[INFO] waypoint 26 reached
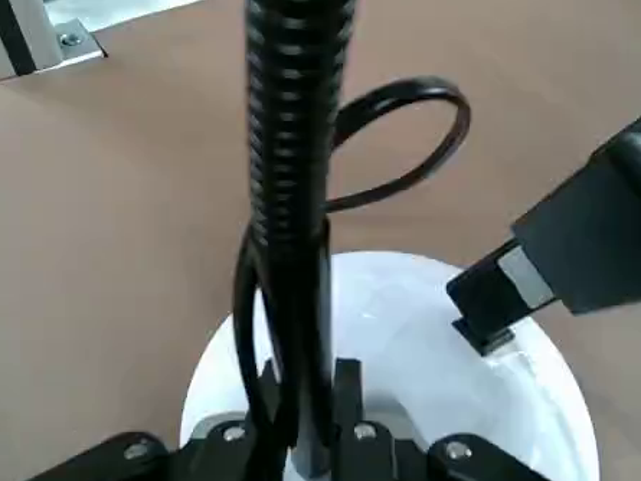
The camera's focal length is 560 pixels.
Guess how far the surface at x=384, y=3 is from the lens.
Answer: around 39.0 cm
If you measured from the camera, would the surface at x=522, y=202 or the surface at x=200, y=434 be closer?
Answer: the surface at x=200, y=434
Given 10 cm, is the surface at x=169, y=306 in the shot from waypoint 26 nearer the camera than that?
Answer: no
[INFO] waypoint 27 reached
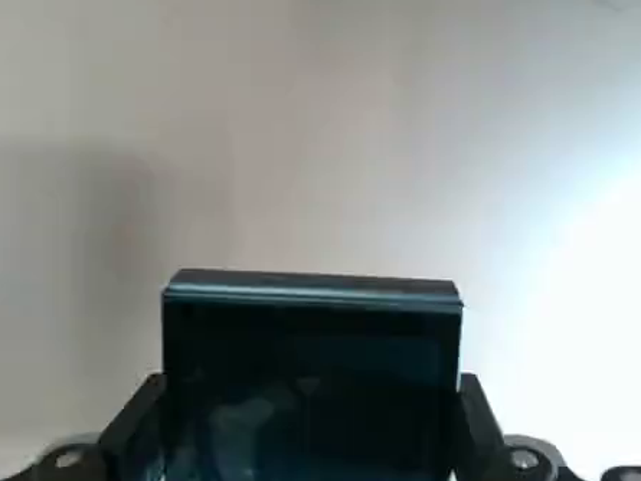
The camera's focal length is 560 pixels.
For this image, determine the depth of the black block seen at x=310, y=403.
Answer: around 14.2 cm
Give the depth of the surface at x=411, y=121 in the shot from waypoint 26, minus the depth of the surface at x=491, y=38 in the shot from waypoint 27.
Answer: 11.6 cm
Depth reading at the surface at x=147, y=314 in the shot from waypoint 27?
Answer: around 21.5 cm
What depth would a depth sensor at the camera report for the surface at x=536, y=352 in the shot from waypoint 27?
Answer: around 22.4 cm
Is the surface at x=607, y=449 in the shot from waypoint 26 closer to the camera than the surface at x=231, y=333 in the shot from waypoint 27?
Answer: no
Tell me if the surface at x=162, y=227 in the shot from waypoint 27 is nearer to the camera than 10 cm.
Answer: no
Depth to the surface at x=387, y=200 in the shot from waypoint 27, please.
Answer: around 20.8 cm
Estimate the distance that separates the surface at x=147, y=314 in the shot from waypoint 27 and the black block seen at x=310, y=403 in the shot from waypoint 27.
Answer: around 9.7 cm
